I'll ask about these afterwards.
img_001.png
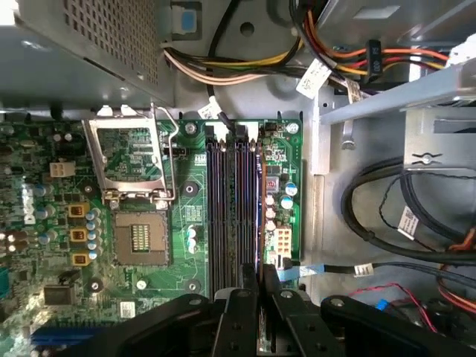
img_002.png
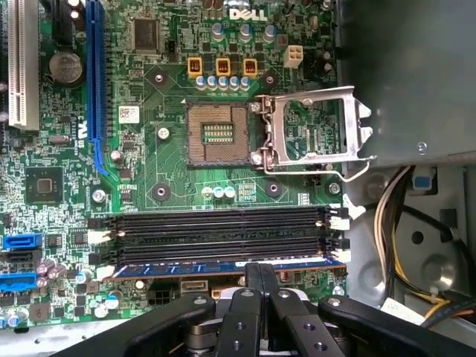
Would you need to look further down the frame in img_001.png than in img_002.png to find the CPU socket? Yes.
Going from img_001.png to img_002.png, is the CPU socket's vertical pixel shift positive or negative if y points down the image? Negative.
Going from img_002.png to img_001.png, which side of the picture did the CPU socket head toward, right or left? Left.
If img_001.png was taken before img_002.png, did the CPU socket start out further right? No.
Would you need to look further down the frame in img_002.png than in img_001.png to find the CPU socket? No.
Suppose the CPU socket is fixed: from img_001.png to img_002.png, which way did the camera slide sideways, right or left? Left.
